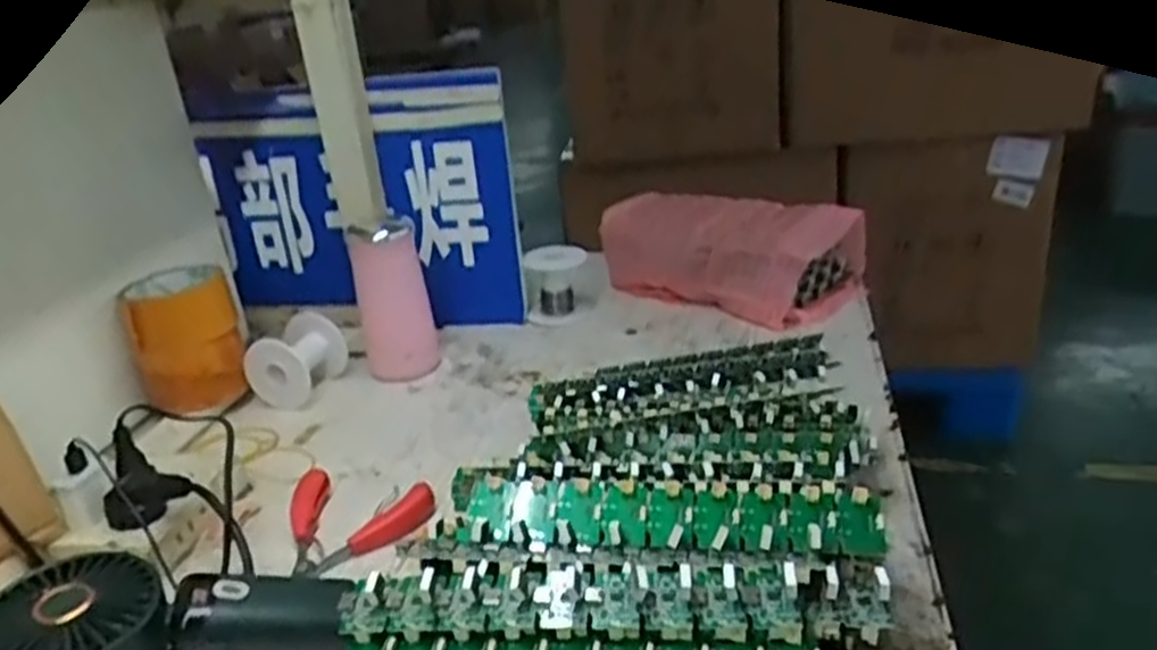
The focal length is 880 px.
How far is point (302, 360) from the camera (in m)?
0.748
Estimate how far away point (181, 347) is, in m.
0.720
